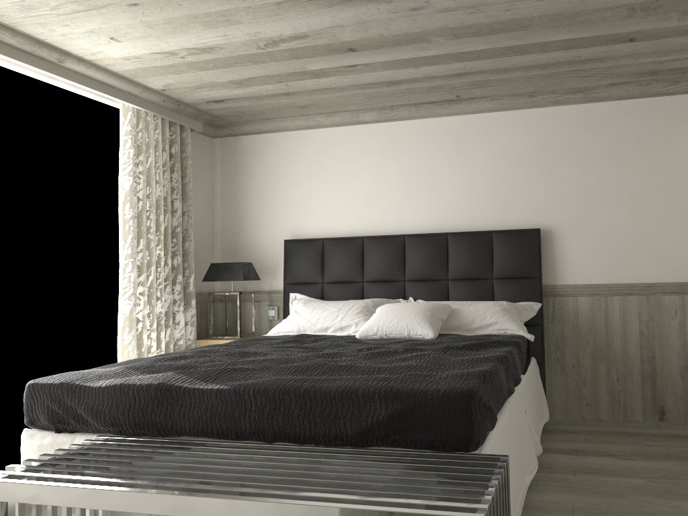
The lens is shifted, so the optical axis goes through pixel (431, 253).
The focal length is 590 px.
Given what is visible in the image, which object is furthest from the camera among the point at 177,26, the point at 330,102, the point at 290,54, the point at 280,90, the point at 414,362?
the point at 330,102

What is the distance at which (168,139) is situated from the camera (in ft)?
16.7

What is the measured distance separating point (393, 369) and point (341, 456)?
620 mm

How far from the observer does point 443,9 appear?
3.42m

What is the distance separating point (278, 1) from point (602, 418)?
3964 mm

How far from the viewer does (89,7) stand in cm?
329

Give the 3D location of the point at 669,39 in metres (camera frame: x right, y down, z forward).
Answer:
(1.60, -1.44, 3.95)

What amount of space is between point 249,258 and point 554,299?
2970 millimetres

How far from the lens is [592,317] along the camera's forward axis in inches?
196

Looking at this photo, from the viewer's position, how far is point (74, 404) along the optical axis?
2.72 meters

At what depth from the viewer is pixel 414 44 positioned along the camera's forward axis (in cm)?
393

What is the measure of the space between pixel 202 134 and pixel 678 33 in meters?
4.34

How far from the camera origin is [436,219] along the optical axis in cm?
534

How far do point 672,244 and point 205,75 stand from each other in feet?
12.9

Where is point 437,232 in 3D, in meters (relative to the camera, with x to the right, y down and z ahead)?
(0.05, -0.20, 5.33)

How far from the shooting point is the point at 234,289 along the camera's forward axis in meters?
5.82

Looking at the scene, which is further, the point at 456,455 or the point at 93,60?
the point at 93,60

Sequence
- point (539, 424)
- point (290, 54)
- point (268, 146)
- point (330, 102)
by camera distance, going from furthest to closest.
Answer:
1. point (268, 146)
2. point (330, 102)
3. point (539, 424)
4. point (290, 54)

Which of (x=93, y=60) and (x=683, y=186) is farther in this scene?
(x=683, y=186)

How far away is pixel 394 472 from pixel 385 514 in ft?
1.17

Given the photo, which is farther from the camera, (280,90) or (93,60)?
(280,90)

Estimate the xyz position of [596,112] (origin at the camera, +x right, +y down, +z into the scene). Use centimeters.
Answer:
(141, -121, 503)

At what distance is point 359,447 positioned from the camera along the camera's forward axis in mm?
2415
